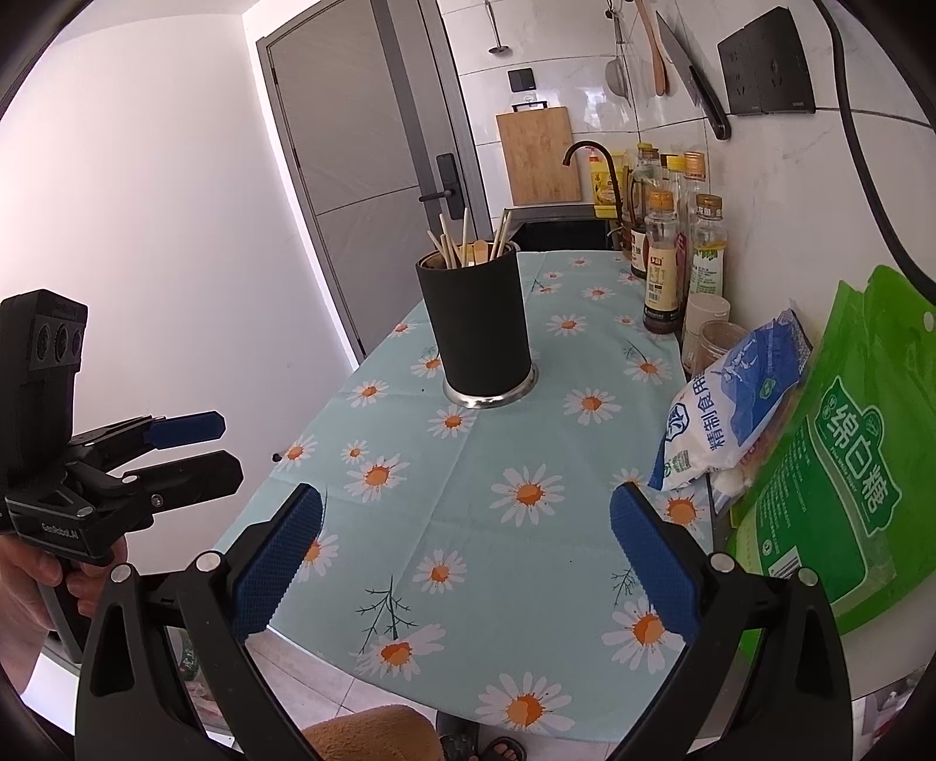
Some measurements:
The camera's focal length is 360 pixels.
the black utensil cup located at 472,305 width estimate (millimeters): 99
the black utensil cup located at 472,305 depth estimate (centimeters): 34.6
